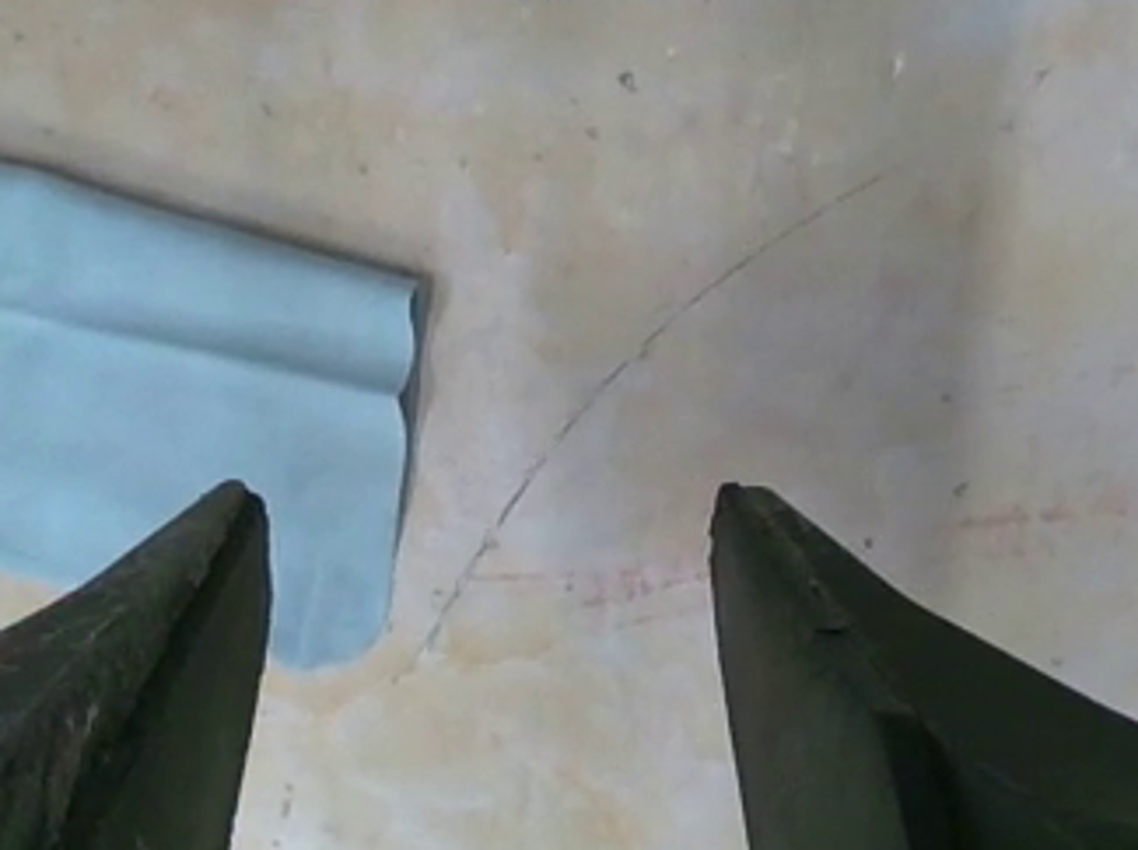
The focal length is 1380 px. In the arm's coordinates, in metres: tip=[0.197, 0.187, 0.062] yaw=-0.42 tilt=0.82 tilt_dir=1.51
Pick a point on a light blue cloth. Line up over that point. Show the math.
Light blue cloth: at (15, 355)
Going straight down, the gripper lands at: (633, 422)
Offset right in the picture ~ -0.109 m
Offset up in the picture ~ 0.004 m
Picture right, in the arm's axes = (cos(yaw), sin(yaw)) = (cos(-0.42), sin(-0.42)) = (0.913, -0.408)
Picture up, in the arm's axes = (-sin(yaw), cos(yaw)) = (0.408, 0.913)
Move = offset right * picture right + offset up * picture up = -0.109 * (0.913, -0.408) + 0.004 * (0.408, 0.913) = (-0.098, 0.048) m
Goal = tip + move = (0.197, 0.187) + (-0.098, 0.048) = (0.099, 0.235) m
Distance to move = sqrt((-0.098)**2 + 0.048**2) = 0.109 m
Lined up already (within 0.02 m)? 0.109 >= 0.02, so no
